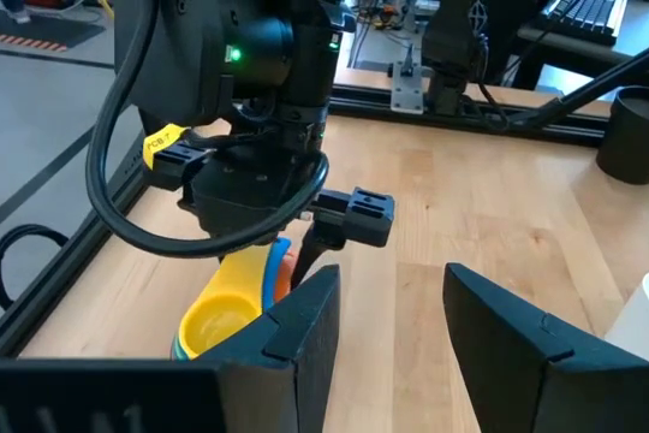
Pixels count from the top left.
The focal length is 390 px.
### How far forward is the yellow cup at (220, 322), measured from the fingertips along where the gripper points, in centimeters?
Something like 14.3 cm.

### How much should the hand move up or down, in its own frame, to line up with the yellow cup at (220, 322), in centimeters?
Shift 11.1 cm down.

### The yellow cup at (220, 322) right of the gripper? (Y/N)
N

